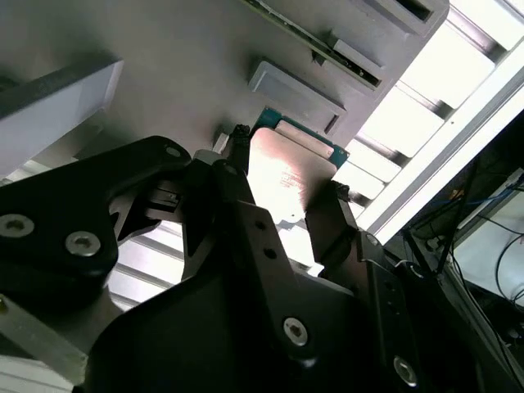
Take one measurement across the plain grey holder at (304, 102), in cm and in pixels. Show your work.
True span ≈ 5.6 cm
Opposite edges: (254, 72), (338, 124)
Span in pixels = √((338 - 254)² + (124 - 72)²) = 99 px
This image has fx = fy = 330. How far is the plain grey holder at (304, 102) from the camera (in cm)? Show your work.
Distance from the camera = focal length · true span / span in pixels = 330 · 5.6 / 99 = 18.7 cm
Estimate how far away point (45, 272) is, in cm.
5.8
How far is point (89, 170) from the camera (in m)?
0.08
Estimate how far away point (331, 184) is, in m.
0.15
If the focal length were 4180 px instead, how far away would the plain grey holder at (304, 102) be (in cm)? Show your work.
Distance from the camera = focal length · true span / span in pixels = 4180 · 5.6 / 99 = 236.4 cm
